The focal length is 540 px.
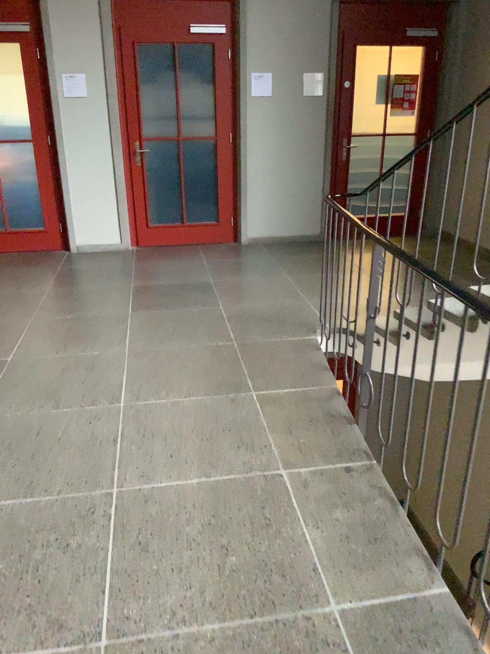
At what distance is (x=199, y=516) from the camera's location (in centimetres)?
203

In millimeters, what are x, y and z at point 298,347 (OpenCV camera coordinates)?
(347, 175, 3443)

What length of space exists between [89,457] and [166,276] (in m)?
2.71

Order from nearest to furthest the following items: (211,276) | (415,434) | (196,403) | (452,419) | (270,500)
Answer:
(452,419), (415,434), (270,500), (196,403), (211,276)

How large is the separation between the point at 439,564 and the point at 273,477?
2.33 ft

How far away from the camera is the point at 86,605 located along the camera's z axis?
1.65 meters

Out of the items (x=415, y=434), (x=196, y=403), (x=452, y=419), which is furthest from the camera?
(x=196, y=403)

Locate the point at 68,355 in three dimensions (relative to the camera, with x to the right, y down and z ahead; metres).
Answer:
(-1.07, 0.22, 3.33)

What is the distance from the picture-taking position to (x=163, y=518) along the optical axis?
201 centimetres

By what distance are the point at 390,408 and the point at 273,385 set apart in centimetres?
90

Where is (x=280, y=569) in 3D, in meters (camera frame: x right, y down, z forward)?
(0.12, 0.82, 1.79)

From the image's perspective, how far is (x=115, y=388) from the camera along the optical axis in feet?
9.63

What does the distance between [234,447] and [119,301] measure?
2.13 meters

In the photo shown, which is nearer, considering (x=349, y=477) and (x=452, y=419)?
(x=452, y=419)

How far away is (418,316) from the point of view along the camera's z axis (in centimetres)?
199

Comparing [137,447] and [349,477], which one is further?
[137,447]

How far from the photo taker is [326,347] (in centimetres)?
323

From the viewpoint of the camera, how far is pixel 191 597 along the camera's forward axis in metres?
1.69

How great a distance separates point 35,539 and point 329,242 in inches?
84.2

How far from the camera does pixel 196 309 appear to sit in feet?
13.4

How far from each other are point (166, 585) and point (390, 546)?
2.54 ft

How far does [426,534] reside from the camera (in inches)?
73.3

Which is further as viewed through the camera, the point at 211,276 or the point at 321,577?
the point at 211,276
